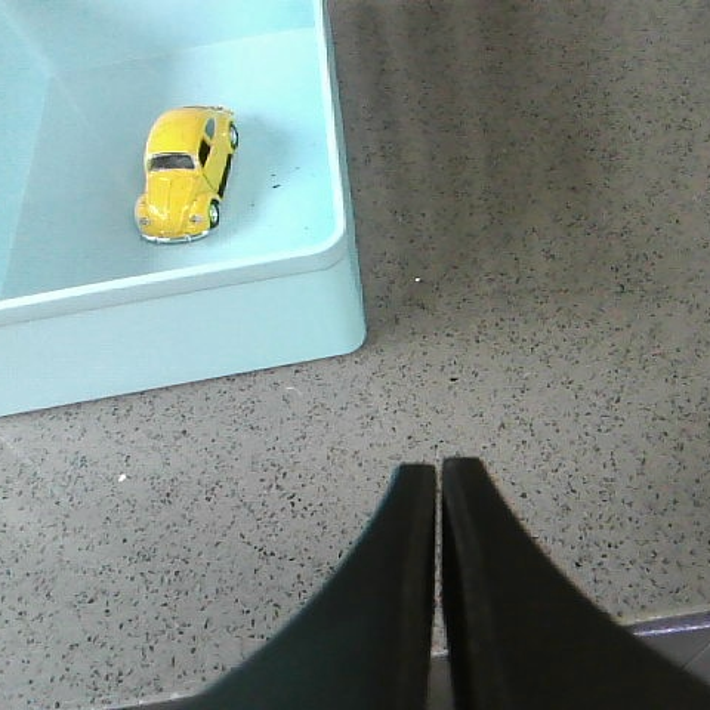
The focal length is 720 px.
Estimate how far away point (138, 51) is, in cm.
56.1
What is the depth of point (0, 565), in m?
0.361
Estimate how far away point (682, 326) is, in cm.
39.5
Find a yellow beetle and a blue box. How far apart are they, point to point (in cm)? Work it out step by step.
Yellow beetle: pixel (194, 139), depth: about 44.9 cm
Blue box: pixel (95, 311), depth: about 32.6 cm
Difference in the image plane: about 10.7 cm
Depth difference = 44.9 - 32.6 = 12.3 cm
Distance = sqrt(difference in the image plane^2 + depth difference^2) = sqrt(10.7^2 + 12.3^2) = 16.3 cm
